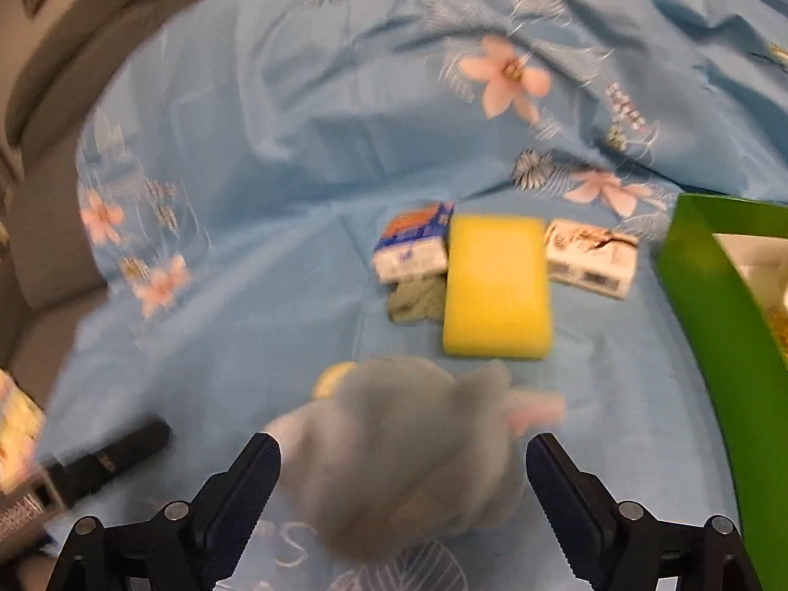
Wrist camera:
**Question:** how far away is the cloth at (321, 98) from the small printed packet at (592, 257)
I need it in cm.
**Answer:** Roughly 30.2cm.

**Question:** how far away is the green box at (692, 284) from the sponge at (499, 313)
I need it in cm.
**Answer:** Roughly 13.9cm.

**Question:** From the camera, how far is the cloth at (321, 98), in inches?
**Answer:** Roughly 11.9in.

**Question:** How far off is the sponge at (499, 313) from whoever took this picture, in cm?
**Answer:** Roughly 20.2cm.

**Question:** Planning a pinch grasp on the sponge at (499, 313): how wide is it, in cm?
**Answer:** Roughly 6.2cm.

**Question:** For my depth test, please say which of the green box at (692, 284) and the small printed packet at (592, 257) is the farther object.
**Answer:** The small printed packet.

